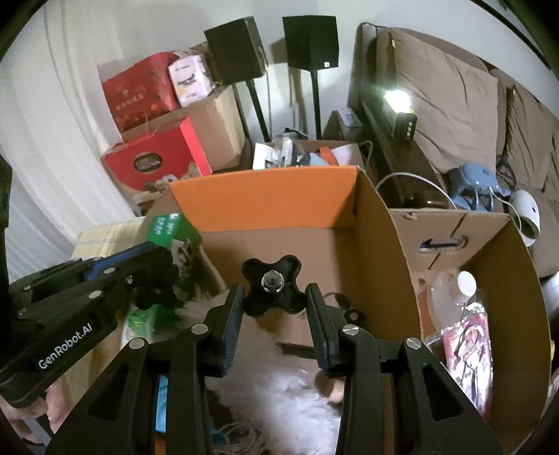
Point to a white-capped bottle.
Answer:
(466,284)

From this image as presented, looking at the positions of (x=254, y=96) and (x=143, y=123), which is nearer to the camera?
(x=143, y=123)

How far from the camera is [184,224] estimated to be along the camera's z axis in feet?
0.739

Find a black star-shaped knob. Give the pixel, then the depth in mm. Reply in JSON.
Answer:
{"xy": [273, 285], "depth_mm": 115}

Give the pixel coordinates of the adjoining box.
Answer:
(489, 238)

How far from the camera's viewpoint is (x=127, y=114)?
1.629 feet

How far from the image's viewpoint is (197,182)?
245mm

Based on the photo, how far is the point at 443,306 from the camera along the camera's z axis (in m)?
0.167

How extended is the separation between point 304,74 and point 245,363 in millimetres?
994

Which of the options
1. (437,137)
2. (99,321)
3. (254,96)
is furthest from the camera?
(254,96)

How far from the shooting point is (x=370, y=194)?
0.199m

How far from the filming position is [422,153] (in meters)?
0.396

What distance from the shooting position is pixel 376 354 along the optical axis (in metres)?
0.060

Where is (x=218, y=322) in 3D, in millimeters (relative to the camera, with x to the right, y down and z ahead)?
(-23, 38, 85)

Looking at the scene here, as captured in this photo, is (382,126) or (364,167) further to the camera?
(364,167)

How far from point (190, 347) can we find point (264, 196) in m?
0.207

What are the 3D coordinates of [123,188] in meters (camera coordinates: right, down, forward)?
(-0.542, -0.160, 0.630)

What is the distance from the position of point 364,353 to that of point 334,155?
0.663 metres

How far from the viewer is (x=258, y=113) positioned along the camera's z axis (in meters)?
0.731

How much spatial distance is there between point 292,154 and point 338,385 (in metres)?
0.586
